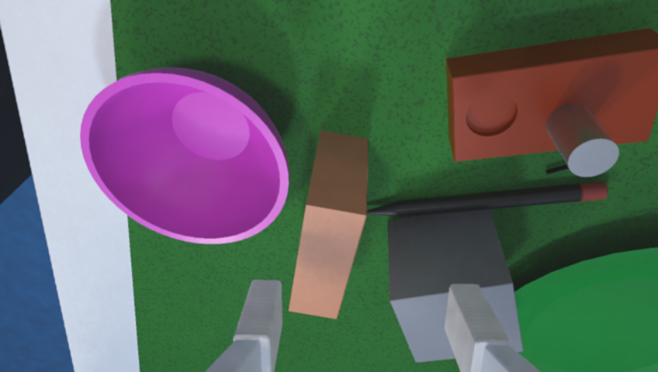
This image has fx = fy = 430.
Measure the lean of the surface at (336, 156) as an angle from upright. 0°.
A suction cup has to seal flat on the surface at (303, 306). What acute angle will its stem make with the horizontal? 90°.
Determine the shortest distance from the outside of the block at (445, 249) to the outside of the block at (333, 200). 2.5 centimetres.
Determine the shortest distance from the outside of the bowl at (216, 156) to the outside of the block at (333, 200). 1.0 centimetres.
